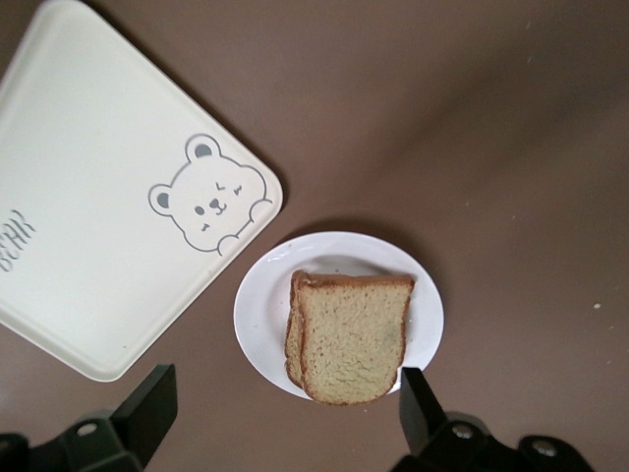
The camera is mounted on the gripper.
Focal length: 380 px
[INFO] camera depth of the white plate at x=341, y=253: 389 mm
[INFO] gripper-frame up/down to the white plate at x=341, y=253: 17 mm up
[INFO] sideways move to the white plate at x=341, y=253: 38 mm right
